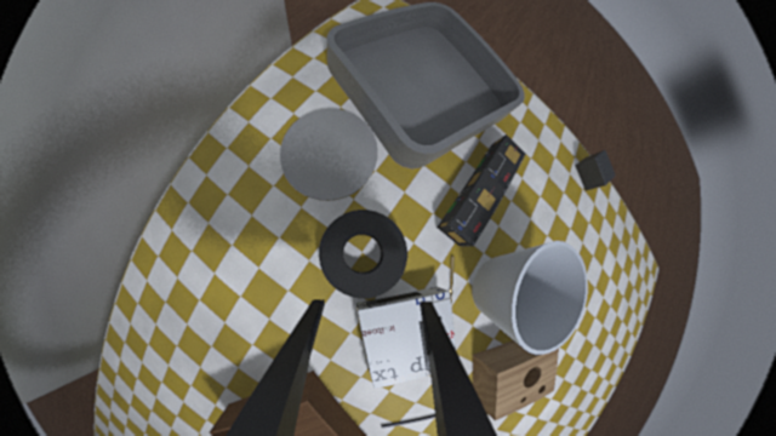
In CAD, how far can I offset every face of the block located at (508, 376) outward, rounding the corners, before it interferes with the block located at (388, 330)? about 3.0cm
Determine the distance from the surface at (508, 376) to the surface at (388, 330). about 11.9cm
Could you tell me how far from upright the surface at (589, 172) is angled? about 0 degrees
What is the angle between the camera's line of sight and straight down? about 12 degrees
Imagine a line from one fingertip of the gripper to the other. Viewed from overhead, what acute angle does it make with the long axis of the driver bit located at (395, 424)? about 5 degrees
